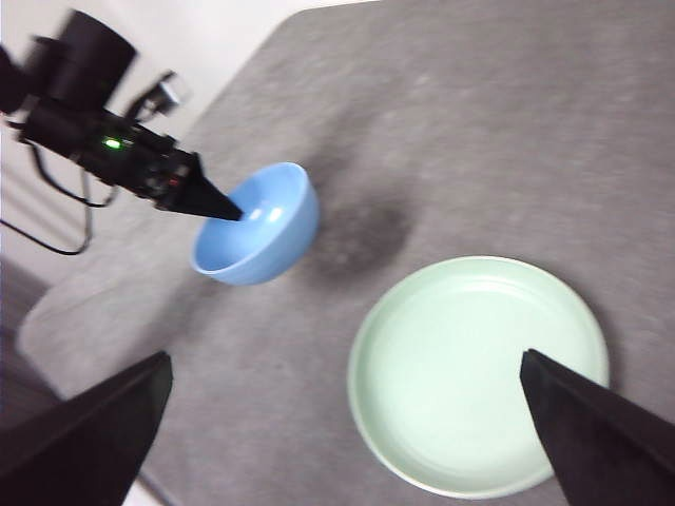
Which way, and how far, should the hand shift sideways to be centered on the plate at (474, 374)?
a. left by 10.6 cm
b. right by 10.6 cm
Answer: b
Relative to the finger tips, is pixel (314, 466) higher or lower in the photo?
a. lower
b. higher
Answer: a
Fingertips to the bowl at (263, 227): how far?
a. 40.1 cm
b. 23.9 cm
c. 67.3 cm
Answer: a
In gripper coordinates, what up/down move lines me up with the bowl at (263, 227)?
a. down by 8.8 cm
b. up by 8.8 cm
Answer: a
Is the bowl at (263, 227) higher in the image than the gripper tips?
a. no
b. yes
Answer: b
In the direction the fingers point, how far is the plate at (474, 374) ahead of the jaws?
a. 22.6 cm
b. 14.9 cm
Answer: a
